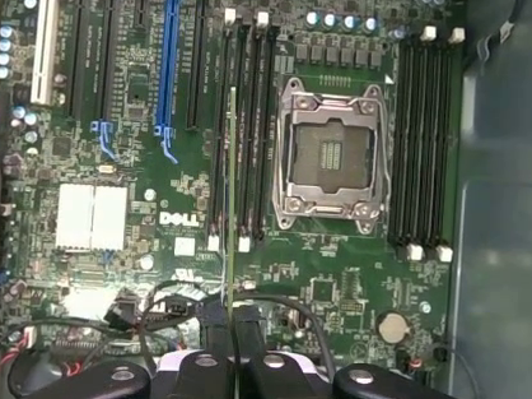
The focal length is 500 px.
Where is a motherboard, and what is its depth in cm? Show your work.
Position in the image: (135, 40)
Edges: (9, 130), (455, 150)
Apparent size = sqrt((455 - 9)**2 + (150 - 130)**2) = 446 px
Physical size ~ 30.8 cm
Depth = focal length * physical size / apparent size = 500 * 30.8 / 446 = 34.5 cm
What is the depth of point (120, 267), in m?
0.34
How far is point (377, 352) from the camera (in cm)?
34.4
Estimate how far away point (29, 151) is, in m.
0.34
